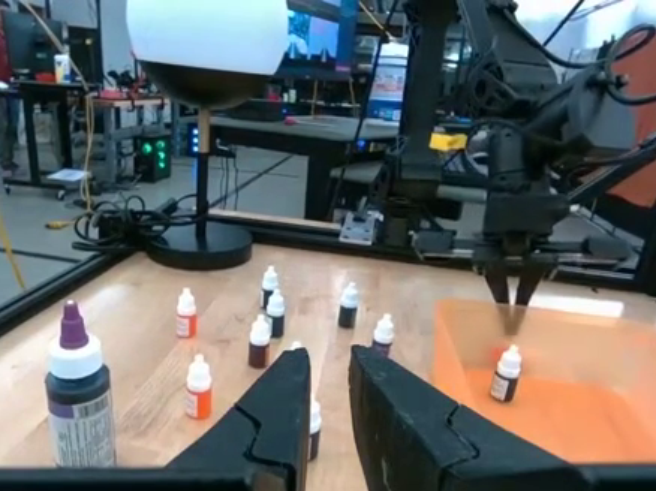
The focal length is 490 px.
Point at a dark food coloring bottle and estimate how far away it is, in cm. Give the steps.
Position in the image: (509, 364)
Edges: (500, 399), (513, 346)
Apparent size = √((513 − 500)² + (399 − 346)²) = 55 px
Physical size ≈ 4.7 cm
Distance = focal length × physical size ÷ apparent size = 490 × 4.7 ÷ 55 = 41.9 cm
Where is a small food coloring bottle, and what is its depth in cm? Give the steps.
Position in the image: (187, 319)
Edges: (187, 288), (187, 337)
Apparent size = 337 − 288 = 49 px
Physical size ≈ 4.9 cm
Distance = focal length × physical size ÷ apparent size = 490 × 4.9 ÷ 49 = 49.0 cm
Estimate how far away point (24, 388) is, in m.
0.384
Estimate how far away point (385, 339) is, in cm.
44.4
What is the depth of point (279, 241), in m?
0.774
